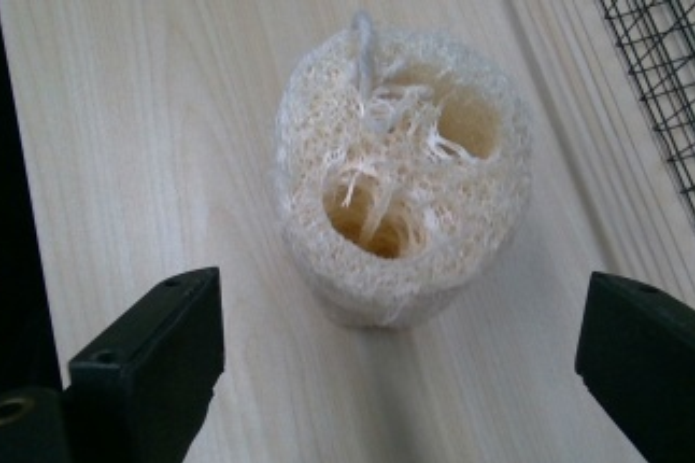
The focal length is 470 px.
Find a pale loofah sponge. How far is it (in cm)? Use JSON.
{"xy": [401, 173], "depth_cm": 10.3}
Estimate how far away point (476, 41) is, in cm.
19.5
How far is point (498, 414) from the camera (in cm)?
16.7
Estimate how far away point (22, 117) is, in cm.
18.8
